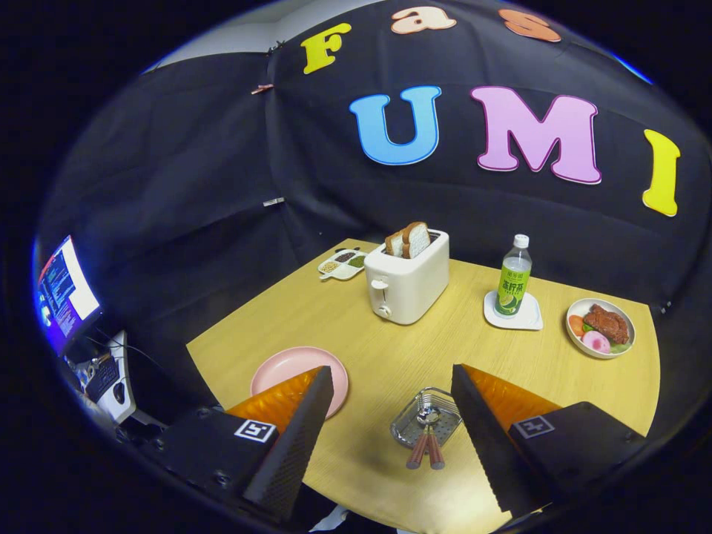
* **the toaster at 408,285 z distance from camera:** 461 millimeters.
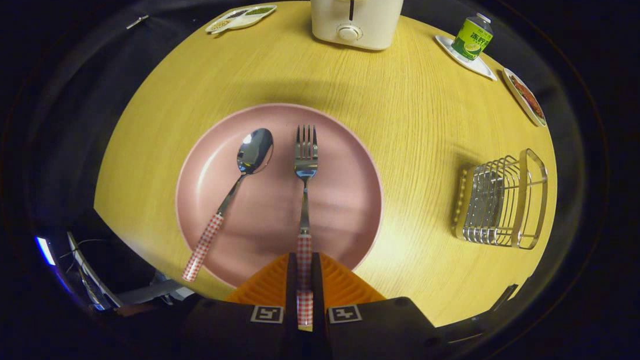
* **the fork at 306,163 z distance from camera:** 171 millimeters.
